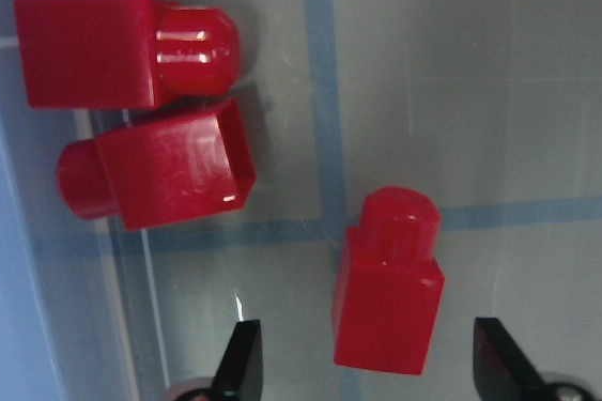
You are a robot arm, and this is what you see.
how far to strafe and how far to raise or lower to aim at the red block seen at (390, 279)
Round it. Right by 0.01 metres and up by 0.02 metres
